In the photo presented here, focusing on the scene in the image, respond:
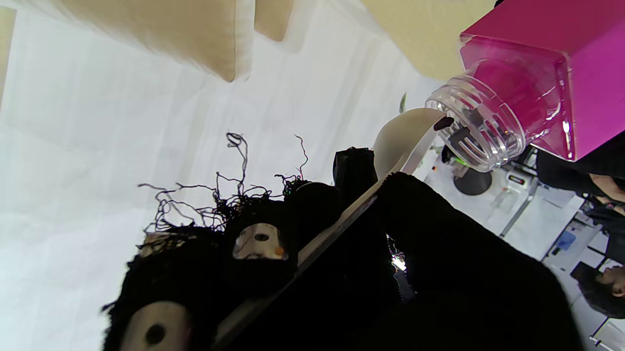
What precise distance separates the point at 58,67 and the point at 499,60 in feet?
1.43

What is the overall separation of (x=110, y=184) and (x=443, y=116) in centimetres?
45.4

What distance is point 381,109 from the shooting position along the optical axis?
80.3 cm

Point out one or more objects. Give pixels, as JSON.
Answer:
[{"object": "white spoon", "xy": [400, 139]}]

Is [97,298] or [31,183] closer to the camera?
[31,183]

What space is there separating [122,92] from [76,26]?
85 mm

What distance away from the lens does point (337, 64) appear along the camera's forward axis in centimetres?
60.7

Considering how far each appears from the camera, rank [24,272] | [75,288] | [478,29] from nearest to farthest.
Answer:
[478,29] < [24,272] < [75,288]

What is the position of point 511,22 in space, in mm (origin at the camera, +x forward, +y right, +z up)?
(113, 88, 66)

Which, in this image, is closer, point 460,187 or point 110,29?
point 110,29

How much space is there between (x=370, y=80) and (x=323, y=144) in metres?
0.22

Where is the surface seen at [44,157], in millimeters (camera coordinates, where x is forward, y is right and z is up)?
(337, -338, 22)

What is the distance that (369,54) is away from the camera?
66.9cm

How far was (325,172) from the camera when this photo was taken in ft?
2.44

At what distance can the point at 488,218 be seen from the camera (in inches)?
99.60

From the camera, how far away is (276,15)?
46.5 cm

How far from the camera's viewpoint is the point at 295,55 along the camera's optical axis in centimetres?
52.3

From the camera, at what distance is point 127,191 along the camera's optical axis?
42.1 cm
